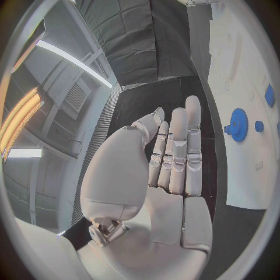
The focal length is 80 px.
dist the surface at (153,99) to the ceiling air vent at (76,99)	184.3 cm
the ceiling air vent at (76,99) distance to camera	144.2 cm
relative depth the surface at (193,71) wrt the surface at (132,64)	-20.2 cm
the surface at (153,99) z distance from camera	100.7 cm
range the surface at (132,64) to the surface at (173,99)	77.5 cm
